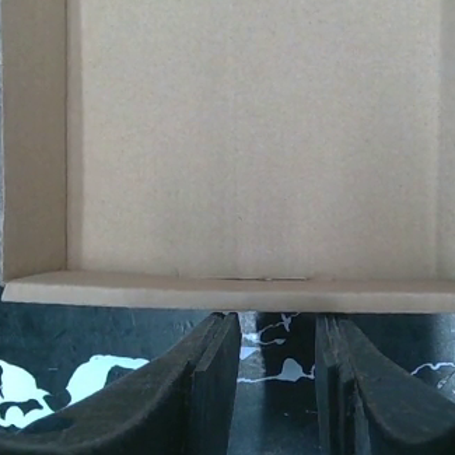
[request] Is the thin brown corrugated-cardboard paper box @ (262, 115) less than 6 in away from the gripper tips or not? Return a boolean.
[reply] true
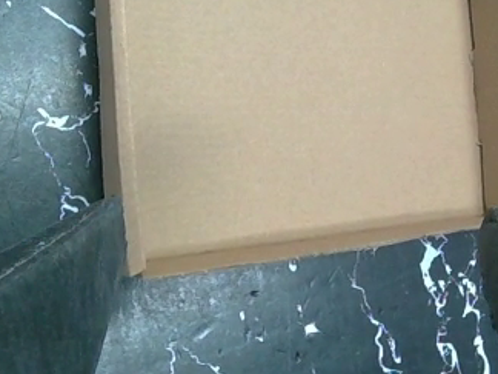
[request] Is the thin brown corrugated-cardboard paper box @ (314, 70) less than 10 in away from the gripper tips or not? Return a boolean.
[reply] true
